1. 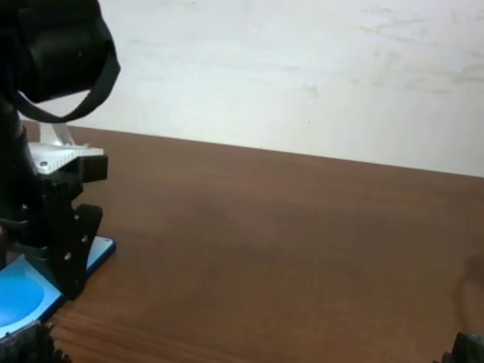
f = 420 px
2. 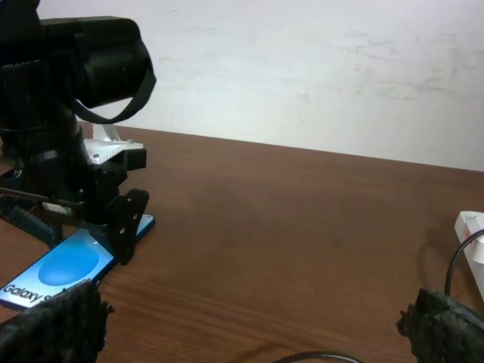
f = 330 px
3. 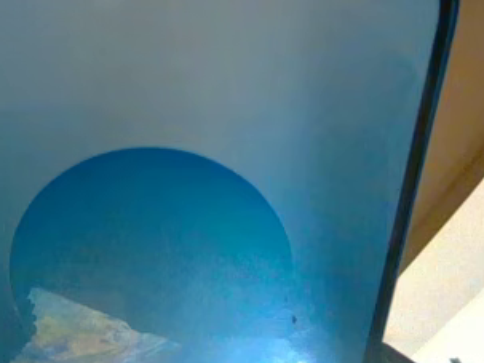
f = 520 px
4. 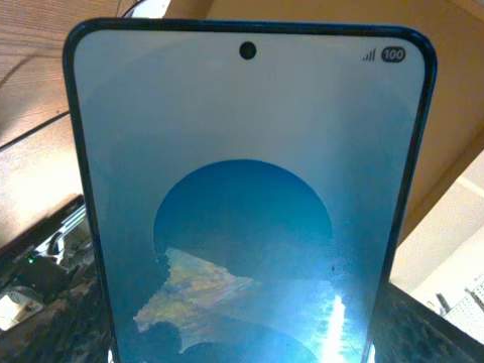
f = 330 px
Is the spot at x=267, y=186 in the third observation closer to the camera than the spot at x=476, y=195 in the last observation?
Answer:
yes
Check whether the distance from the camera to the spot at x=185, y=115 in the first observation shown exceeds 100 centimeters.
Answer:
no
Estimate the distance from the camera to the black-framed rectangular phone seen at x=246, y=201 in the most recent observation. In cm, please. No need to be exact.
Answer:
8 centimeters
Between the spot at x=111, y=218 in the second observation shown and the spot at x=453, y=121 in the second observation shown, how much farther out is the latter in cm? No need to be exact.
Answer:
23 centimeters
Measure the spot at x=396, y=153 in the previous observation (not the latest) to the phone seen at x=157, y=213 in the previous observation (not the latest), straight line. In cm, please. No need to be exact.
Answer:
4 centimeters
